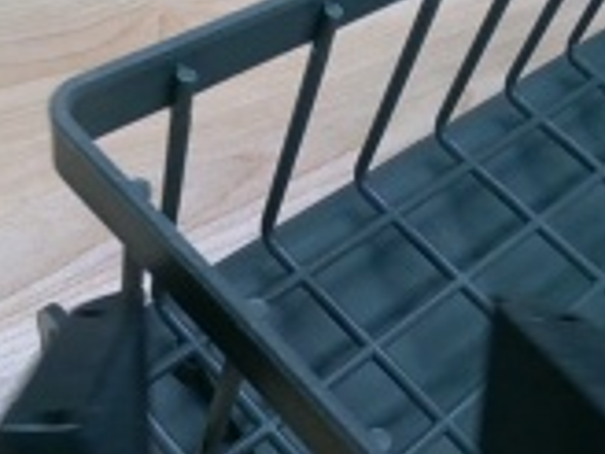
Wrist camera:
Which object lies further away from the lens, the spot at pixel 599,60 or the spot at pixel 282,385? Answer: The spot at pixel 599,60 sits farther back.
depth of the spot at pixel 241,160
Report lengths in mm. Answer: It's 238 mm away.
Please report the distance between the lens and the spot at pixel 566,101. Report lengths in mm. Answer: Roughly 230 mm.
